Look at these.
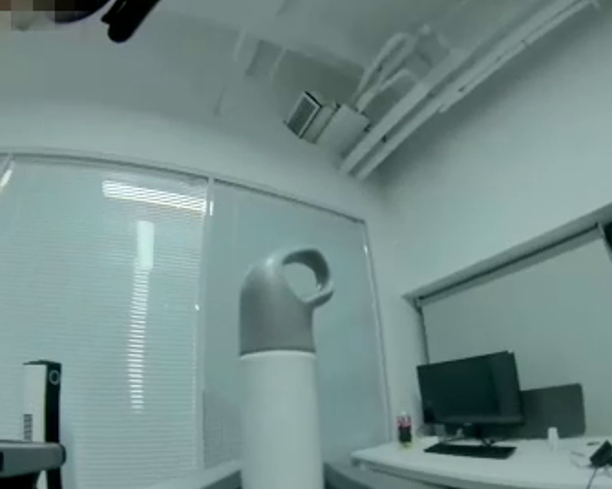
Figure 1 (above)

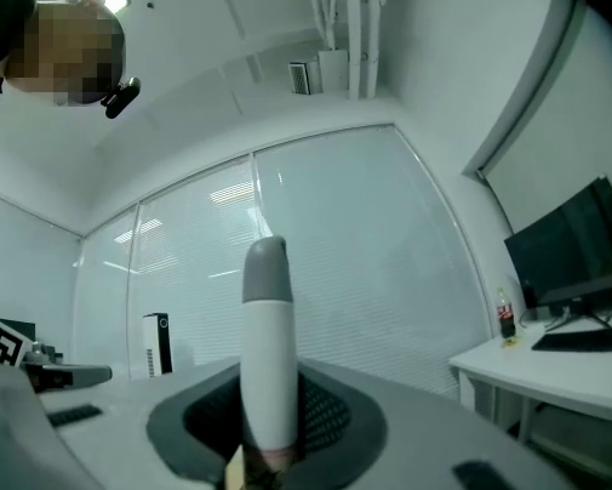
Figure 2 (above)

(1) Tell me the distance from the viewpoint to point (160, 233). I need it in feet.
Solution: 3.7 ft
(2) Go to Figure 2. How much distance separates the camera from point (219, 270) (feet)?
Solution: 3.2 ft
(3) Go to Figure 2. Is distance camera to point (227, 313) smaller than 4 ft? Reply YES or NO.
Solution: YES
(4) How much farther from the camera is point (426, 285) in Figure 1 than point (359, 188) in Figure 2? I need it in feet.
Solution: 2.2 ft
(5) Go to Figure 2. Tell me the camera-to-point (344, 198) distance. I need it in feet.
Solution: 3.5 ft
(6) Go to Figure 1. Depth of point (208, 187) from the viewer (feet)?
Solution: 5.2 ft
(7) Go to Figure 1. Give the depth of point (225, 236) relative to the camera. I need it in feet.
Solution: 4.9 ft
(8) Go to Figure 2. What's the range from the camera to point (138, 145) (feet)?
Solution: 5.3 ft
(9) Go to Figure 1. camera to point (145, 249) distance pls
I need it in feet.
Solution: 4.0 ft
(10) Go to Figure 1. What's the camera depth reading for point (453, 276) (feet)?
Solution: 5.4 ft
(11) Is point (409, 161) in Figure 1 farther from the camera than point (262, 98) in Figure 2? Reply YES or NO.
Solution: YES
